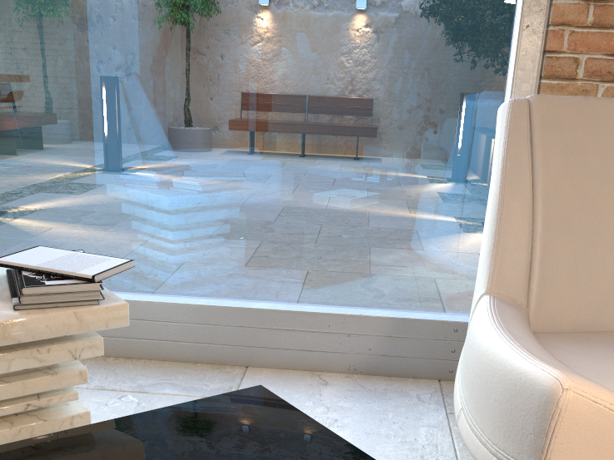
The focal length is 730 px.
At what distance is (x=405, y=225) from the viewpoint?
253cm

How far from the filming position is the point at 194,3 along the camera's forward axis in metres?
2.46

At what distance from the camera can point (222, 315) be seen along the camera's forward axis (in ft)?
8.48

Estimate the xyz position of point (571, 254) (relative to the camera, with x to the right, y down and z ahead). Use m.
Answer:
(0.70, 0.06, 1.92)

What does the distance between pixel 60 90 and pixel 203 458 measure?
5.50 feet

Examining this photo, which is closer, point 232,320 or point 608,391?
point 608,391

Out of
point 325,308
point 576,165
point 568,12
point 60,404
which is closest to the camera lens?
point 60,404

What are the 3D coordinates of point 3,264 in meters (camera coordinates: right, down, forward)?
(-0.70, 0.08, 1.70)

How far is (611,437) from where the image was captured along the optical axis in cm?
123

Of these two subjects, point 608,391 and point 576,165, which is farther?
point 576,165

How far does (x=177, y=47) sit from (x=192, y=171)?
1.31 feet

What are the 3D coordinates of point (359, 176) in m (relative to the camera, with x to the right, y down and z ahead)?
(0.18, -0.18, 2.52)

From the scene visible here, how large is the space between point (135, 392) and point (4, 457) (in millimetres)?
1125

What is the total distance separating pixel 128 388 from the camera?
238 centimetres

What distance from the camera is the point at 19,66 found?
2542mm

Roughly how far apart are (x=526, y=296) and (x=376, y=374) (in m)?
0.85

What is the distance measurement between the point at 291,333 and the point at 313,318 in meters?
0.10

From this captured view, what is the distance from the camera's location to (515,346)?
4.61 ft

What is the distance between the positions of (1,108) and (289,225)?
106 centimetres

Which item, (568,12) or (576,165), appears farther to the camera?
(568,12)

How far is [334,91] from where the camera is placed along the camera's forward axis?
247 cm

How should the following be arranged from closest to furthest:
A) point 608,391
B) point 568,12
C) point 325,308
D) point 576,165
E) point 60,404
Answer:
point 608,391 → point 60,404 → point 576,165 → point 568,12 → point 325,308

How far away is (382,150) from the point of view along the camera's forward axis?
8.18 ft
